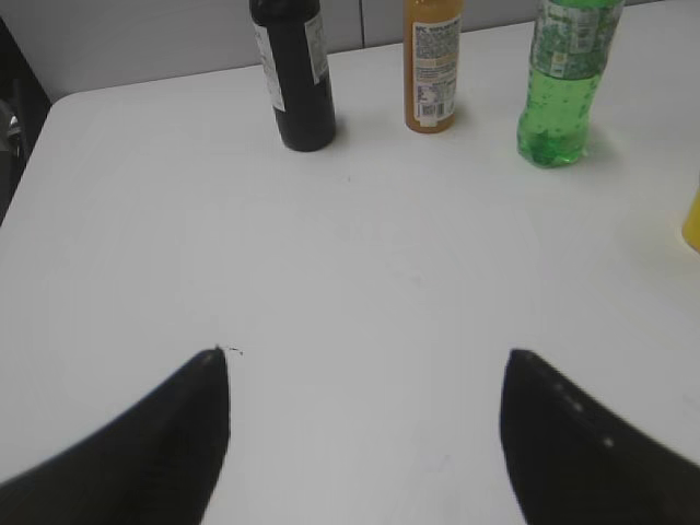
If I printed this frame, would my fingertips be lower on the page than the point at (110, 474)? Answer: no
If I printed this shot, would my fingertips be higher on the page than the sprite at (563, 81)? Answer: no
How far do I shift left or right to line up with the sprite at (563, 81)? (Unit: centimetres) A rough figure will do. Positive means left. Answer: -15
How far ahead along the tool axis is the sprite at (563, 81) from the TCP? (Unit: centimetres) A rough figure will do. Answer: 32
